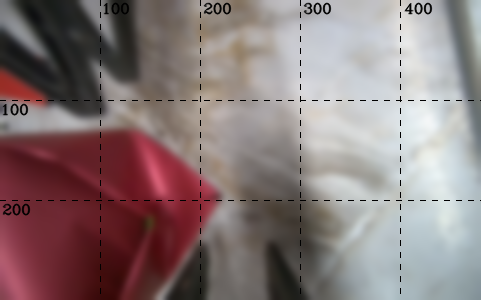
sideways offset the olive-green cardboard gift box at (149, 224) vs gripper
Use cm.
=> left: 6.4 cm
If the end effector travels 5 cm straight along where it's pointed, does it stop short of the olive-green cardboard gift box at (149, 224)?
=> nope
